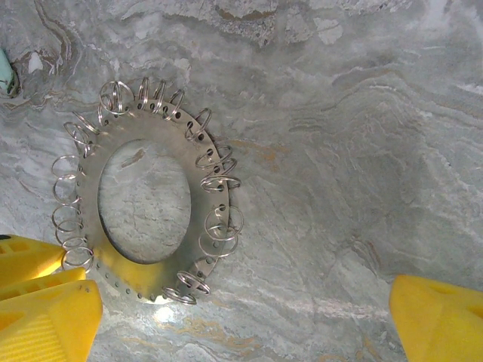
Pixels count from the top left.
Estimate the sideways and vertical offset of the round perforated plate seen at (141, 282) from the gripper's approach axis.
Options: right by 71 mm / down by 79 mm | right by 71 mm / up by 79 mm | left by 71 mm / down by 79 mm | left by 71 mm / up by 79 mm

left by 71 mm / down by 79 mm

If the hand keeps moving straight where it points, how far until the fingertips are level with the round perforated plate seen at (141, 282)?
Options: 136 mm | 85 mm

85 mm

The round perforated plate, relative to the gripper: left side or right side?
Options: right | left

left

